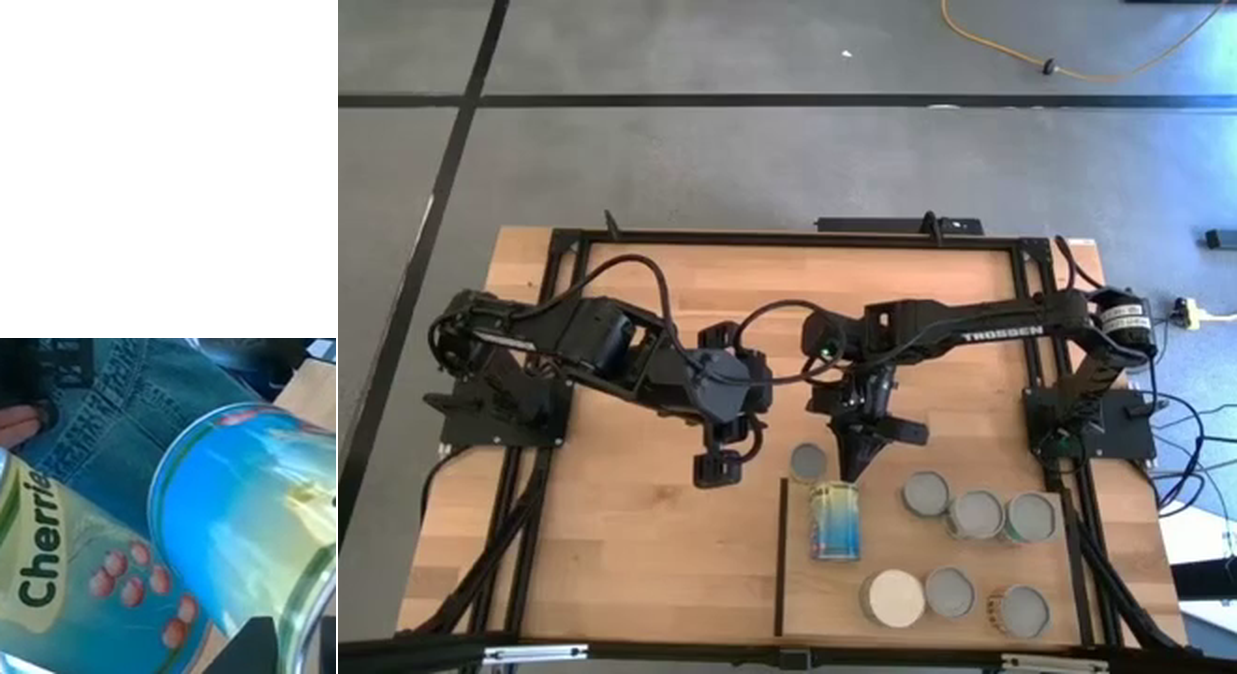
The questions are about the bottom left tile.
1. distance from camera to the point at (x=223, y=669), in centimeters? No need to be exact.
8 centimeters
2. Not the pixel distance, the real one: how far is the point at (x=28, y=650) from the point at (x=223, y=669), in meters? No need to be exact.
0.15 meters
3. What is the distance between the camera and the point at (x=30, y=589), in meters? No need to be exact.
0.21 meters
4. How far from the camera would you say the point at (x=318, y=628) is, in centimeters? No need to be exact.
11 centimeters
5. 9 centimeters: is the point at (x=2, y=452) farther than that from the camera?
yes
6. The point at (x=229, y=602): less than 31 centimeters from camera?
yes
